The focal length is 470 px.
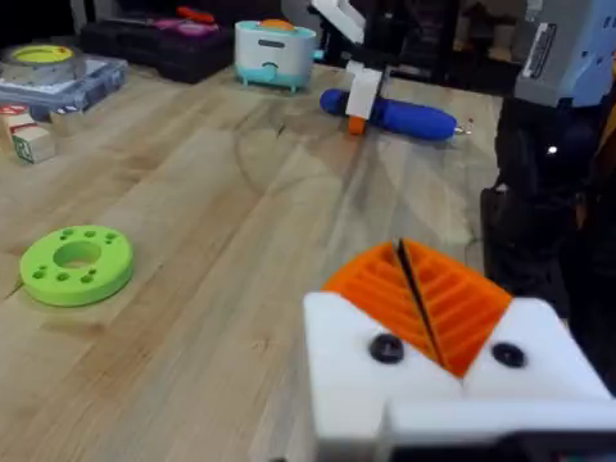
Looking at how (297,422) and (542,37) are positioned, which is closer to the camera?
(297,422)

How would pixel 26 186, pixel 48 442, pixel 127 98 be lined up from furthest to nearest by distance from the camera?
pixel 127 98
pixel 26 186
pixel 48 442

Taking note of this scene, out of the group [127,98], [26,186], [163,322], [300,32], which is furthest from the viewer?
[300,32]

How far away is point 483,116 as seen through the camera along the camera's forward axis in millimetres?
804

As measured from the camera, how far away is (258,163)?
58.6 centimetres

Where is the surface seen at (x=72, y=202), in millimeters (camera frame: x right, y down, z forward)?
(-246, -30, 476)

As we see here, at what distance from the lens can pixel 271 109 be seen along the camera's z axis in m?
0.732

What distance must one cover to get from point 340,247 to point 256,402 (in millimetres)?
194

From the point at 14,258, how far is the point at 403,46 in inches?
20.46

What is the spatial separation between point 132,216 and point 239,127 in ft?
0.824

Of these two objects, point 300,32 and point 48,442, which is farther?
point 300,32

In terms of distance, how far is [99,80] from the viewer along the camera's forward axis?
0.672 m

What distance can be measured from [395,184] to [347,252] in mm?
160

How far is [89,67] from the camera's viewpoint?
69.2 centimetres

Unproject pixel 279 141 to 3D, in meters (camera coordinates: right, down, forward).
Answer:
(-0.040, -0.123, 0.643)

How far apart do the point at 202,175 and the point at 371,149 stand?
24.4 cm

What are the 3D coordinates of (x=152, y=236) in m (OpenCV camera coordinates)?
(-0.151, 0.006, 0.446)

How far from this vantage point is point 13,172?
50.8 centimetres

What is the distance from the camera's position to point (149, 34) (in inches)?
30.53

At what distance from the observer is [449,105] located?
32.58 inches

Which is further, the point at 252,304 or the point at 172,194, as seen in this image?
the point at 172,194

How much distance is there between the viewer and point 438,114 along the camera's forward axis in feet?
2.239

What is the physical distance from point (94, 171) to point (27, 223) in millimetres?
112
